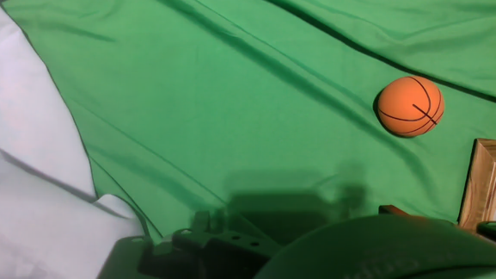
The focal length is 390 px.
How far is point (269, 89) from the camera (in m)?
0.421
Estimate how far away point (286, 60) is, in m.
0.420
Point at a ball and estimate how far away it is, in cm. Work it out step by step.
Location: (411, 103)
Opposite edges: (401, 78), (420, 133)
Size in pixels = √((420 - 401)² + (133 - 78)²) = 58 px
Real size ≈ 5.7 cm
Depth = focal length · real size / size in pixels = 390 · 5.7 / 58 = 38.3 cm
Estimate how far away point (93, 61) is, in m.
0.423
